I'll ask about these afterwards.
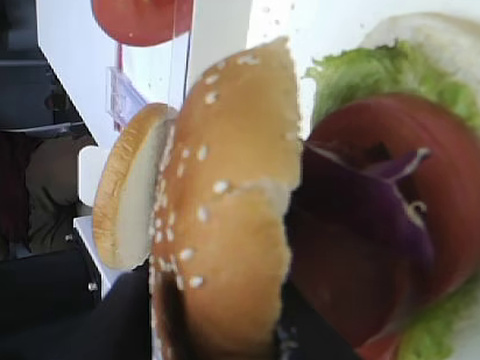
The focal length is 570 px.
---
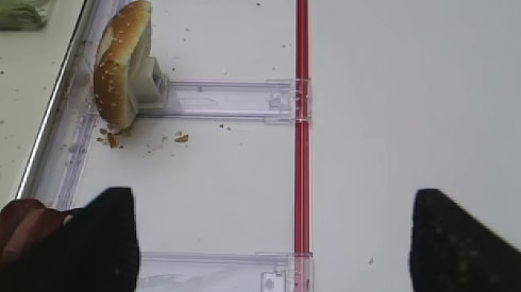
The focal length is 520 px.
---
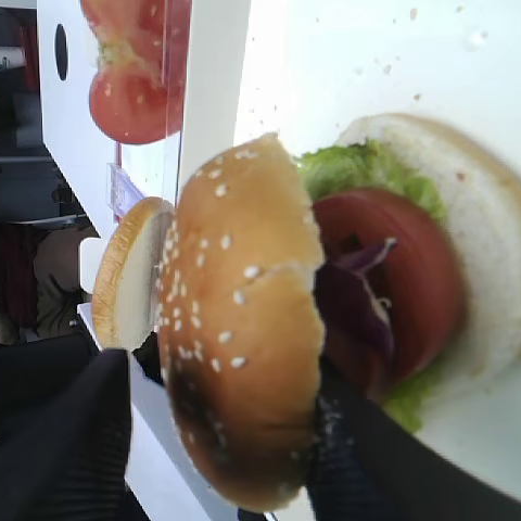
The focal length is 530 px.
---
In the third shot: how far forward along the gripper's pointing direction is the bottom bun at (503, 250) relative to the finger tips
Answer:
0.5 inches.
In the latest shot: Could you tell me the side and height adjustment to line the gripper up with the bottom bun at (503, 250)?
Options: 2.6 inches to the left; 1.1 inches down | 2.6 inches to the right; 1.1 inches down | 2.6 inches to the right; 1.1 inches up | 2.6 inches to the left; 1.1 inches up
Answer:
2.6 inches to the right; 1.1 inches up
